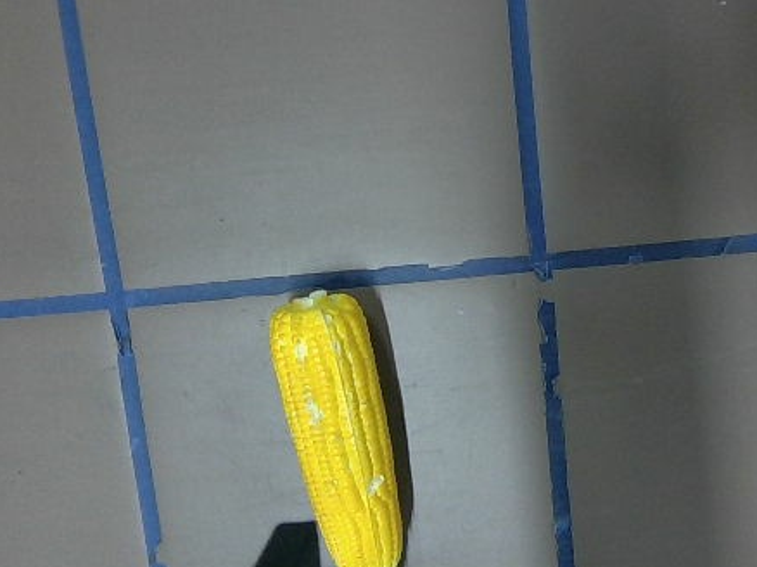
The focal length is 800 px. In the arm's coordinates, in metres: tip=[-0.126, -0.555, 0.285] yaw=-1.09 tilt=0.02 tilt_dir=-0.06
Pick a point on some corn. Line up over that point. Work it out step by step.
Corn: at (324, 360)
Going straight down, the gripper lands at: (516, 302)
Error right in the picture ≈ -0.100 m
Error up in the picture ≈ -0.020 m
Picture right, in the arm's axes = (cos(yaw), sin(yaw)) = (cos(-1.09), sin(-1.09)) = (0.462, -0.887)
Picture up, in the arm's axes = (-sin(yaw), cos(yaw)) = (0.887, 0.462)
Move = error right · picture right + error up · picture up = -0.100 · (0.462, -0.887) + (-0.020) · (0.887, 0.462) = (-0.064, 0.079) m
New position = tip + move = (-0.126, -0.555) + (-0.064, 0.079) = (-0.190, -0.476) m
Length of the move = √((-0.064)² + 0.079²) = 0.102 m
Lined up before the move (within 0.02 m)? 0.102 ≥ 0.02, so no
